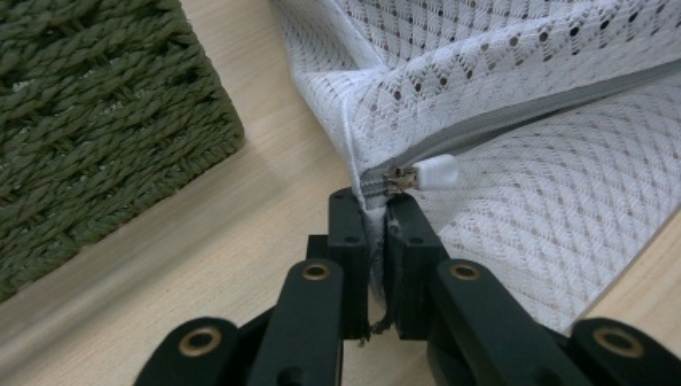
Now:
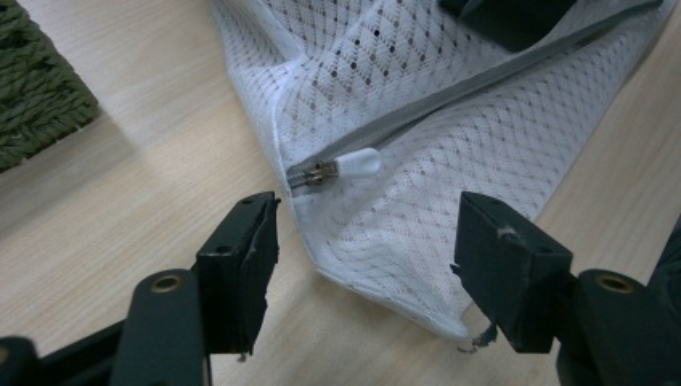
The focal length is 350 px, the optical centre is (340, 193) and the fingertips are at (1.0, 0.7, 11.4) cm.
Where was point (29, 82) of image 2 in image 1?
[193, 116]
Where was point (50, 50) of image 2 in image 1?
[216, 85]
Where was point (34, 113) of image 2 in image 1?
[193, 145]
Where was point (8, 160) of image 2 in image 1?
[165, 191]
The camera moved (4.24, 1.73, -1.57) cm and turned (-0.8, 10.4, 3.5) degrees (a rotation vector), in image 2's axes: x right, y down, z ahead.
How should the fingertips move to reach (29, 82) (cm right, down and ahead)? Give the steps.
In image 1: (193, 116)
Lens distortion: small
Corrected for the turn = (193, 116) rotated by (0.8, -10.4, -3.5) degrees = (105, 115)
Disparity in x = 105 - 29 = 76 px
Pixels from centre = 105 - 340 = -235 px
Depth = (focal length × move right - pixels from centre × move ahead) / disparity = (350 × 4.24 - (-235) × (-1.57)) / 76 = (1484 - 368.95) / 76 = 1115.05 / 76 = 14.7 cm
Right of the camera = (x - centre x) × depth / focal length = (29 - 340) × 14.7 / 350 = -13.1 cm
Down from the camera = (y - centre y) × depth / focal length = (82 - 193) × 14.7 / 350 = -4.7 cm
Offset = (right, down, depth) - fingertips = (-13.1, -4.7, 14.7) - (1.0, 0.7, 11.4) = (-14.1, -5.4, 3.3) cm
Between the fingers? no
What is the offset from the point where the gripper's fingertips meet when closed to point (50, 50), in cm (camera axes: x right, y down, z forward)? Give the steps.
In image 1: (216, 85)
Lens distortion: small
Corrected for the turn = (216, 85) rotated by (0.8, -10.4, -3.5) degrees = (130, 80)
Disparity in x = 130 - 50 = 80 px
Pixels from centre = 130 - 340 = -210 px
Depth = (focal length × move right - pixels from centre × move ahead) / disparity = (350 × 4.24 - (-210) × (-1.57)) / 80 = (1484 - 329.7) / 80 = 1154.3 / 80 = 14.4 cm
Right of the camera ≈ -12.1 cm
Down from the camera ≈ -5.9 cm
Offset = (right, down, depth) - fingertips = (-12.1, -5.9, 14.4) - (1.0, 0.7, 11.4) = (-13.1, -6.6, 3.0) cm
Between the fingers? no
